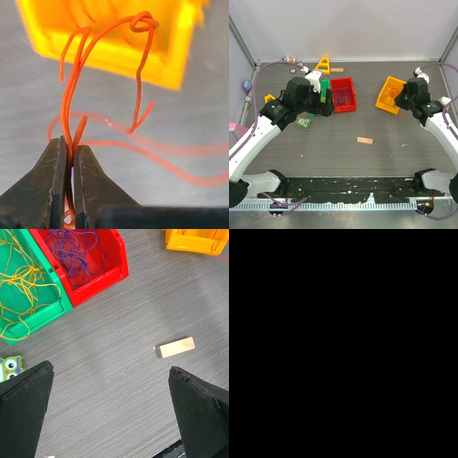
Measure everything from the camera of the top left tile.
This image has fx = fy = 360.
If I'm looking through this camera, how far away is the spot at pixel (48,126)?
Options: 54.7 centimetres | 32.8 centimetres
32.8 centimetres
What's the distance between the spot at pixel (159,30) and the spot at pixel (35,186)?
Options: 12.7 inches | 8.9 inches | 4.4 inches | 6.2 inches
8.9 inches
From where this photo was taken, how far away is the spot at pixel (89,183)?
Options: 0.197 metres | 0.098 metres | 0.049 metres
0.098 metres
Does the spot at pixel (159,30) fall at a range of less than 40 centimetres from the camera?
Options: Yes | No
Yes
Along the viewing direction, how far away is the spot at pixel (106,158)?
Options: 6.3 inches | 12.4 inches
12.4 inches
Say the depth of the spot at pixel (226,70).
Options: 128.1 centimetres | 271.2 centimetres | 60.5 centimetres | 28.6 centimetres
28.6 centimetres
